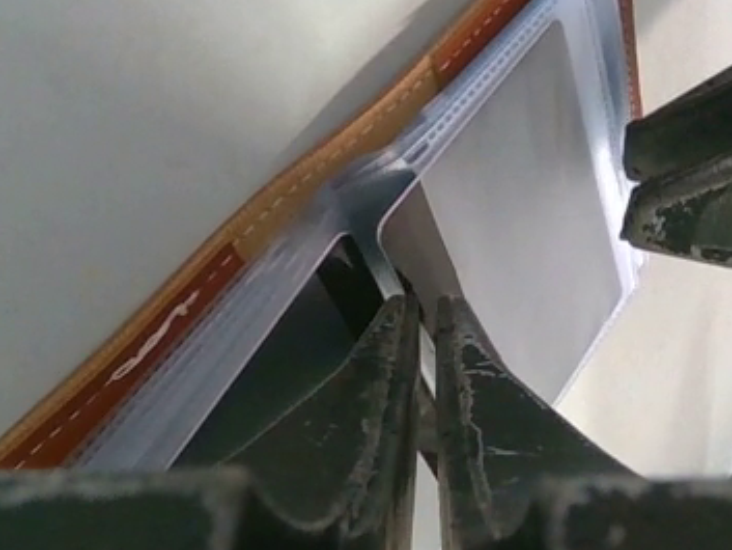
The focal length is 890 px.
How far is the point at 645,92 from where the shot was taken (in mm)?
207

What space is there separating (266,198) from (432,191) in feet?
0.098

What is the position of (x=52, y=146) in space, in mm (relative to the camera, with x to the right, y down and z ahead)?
(-36, -15, 104)

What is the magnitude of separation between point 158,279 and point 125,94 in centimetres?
2.7

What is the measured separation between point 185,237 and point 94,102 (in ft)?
0.081

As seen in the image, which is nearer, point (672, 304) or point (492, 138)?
point (492, 138)

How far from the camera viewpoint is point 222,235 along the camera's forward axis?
0.417 feet

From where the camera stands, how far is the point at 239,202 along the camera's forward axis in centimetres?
12.8

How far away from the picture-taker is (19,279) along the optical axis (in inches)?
4.27

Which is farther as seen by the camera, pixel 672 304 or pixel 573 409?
pixel 672 304

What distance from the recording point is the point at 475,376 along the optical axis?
10.5cm

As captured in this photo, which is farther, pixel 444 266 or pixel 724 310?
pixel 724 310

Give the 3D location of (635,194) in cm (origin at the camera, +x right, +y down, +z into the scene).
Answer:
(5.1, -1.5, 16.5)

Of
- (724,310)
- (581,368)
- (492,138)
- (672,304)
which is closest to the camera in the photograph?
(492,138)

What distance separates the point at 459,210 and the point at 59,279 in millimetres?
69

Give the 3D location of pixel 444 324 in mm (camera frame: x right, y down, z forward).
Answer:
(11, 7, 127)

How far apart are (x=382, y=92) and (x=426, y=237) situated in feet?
0.083

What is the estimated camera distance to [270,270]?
0.131 meters

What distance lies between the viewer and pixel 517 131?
6.28 inches

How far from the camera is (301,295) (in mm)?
134

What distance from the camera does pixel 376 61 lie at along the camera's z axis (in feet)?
0.449

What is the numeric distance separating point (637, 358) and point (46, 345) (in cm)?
19.8

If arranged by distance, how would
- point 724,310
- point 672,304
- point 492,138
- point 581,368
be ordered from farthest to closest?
point 724,310, point 672,304, point 581,368, point 492,138
